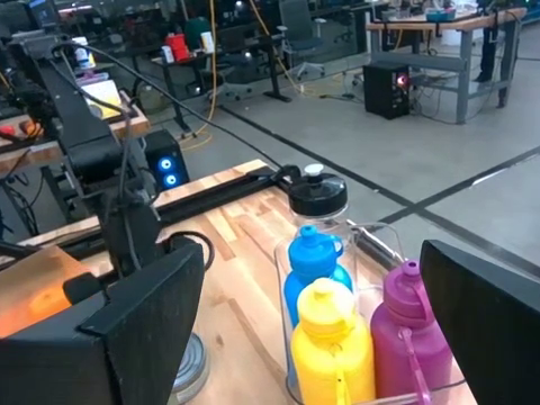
**At what distance from the camera does the spot at pixel (x=273, y=91) appear, in m?**
4.86

**From where the camera stands, is the spot at pixel (x=260, y=154) or the spot at pixel (x=231, y=303) closer?**
spot at pixel (x=231, y=303)

**Report the depth value at the spot at pixel (x=488, y=88). [m]**
3.11

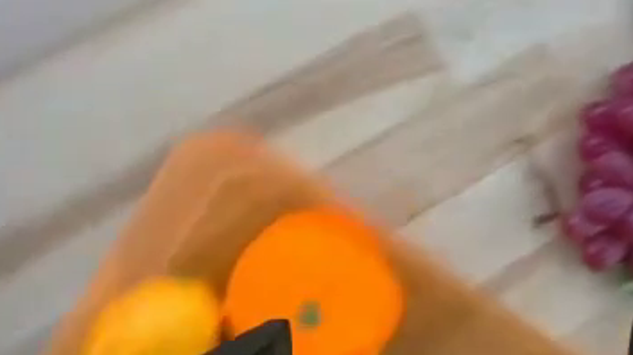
**At what distance from the camera does the spot at pixel (x=33, y=52) appear, in m?**
0.28

**Report the depth value at the spot at pixel (x=350, y=165). [m]**
0.27

